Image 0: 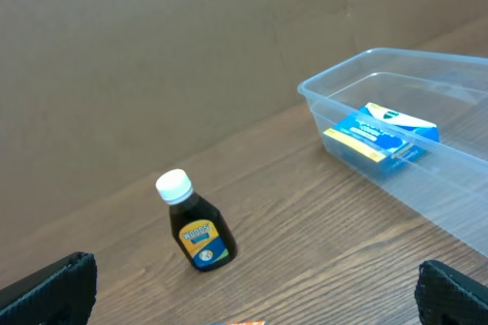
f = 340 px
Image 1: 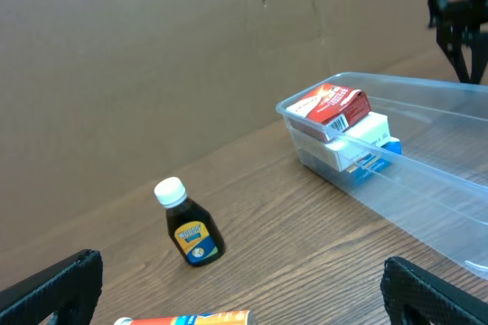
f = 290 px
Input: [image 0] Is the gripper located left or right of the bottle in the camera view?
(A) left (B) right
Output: (B)
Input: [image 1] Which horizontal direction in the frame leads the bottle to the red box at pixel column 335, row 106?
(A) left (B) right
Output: (B)
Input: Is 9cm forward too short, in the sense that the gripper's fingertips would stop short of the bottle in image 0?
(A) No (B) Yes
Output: (B)
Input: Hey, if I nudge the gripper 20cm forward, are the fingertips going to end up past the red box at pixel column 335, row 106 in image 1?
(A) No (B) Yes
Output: (A)
